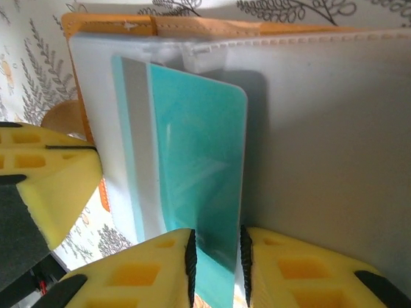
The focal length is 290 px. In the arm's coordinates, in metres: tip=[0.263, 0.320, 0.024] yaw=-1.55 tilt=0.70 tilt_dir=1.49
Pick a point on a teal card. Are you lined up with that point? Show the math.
Teal card: pixel (192, 154)
Going straight down, the gripper lands at: (219, 240)
Error right in the image ~ -0.008 m
Error up in the image ~ 0.029 m
Image right, in the arm's axes = (cos(yaw), sin(yaw)) = (cos(-1.55), sin(-1.55)) = (0.021, -1.000)
Image up, in the arm's axes = (-sin(yaw), cos(yaw)) = (1.000, 0.021)
Move = error right * image right + error up * image up = -0.008 * (0.021, -1.000) + 0.029 * (1.000, 0.021) = (0.029, 0.009) m
Goal = tip + move = (0.263, 0.320) + (0.029, 0.009) = (0.292, 0.329) m
Distance to move = sqrt(0.029**2 + 0.009**2) = 0.030 m
Lined up (within 0.02 m)? 0.030 >= 0.02, so no
